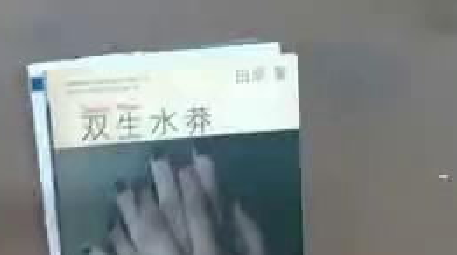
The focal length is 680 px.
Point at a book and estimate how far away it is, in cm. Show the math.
Position in the image: (167, 151)
Opposite edges: (48, 238), (302, 209)
Size in pixels = √((302 - 48)² + (238 - 209)²) = 256 px
Real size ≈ 17.3 cm
Distance = focal length × real size / size in pixels = 680 × 17.3 / 256 = 46.0 cm
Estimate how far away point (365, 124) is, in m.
0.524
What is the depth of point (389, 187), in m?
0.534
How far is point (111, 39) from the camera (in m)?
0.483
